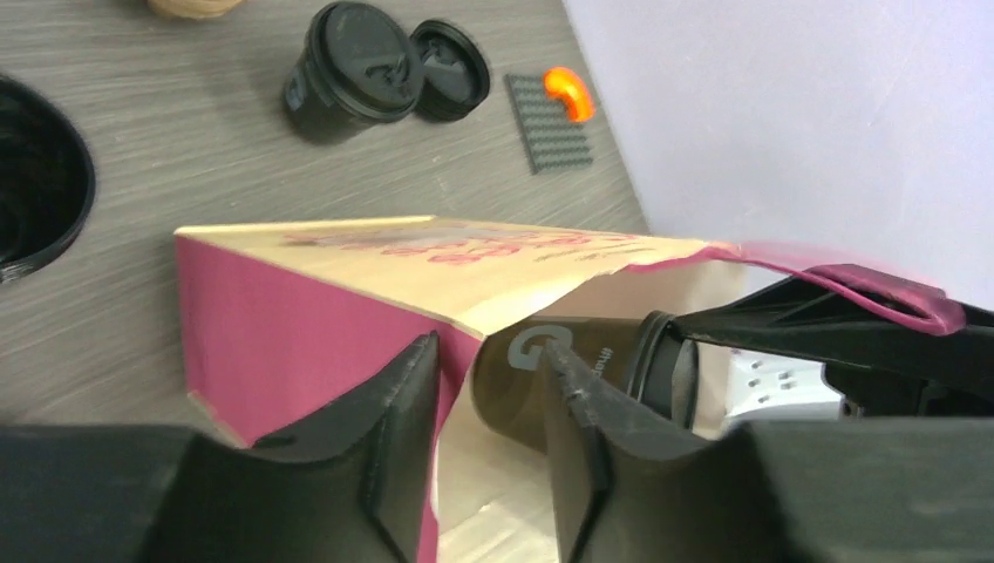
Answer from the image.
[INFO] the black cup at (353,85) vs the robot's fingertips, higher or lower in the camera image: Higher.
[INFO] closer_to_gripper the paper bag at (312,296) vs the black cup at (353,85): The paper bag.
